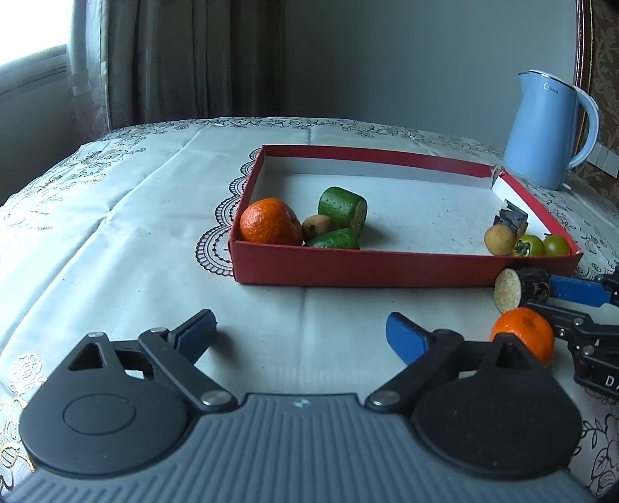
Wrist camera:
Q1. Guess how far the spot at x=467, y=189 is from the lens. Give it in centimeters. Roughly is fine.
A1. 33 cm or so.

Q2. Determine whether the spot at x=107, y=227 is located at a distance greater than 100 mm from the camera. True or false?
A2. True

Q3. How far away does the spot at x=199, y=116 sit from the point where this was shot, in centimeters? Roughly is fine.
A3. I'd say 82 cm.

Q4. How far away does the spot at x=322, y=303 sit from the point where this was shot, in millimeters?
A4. It's roughly 175 mm from the lens.

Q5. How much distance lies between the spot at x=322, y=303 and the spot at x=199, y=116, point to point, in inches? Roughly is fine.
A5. 34 in

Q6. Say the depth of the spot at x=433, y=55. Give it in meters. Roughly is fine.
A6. It's 0.89 m away.

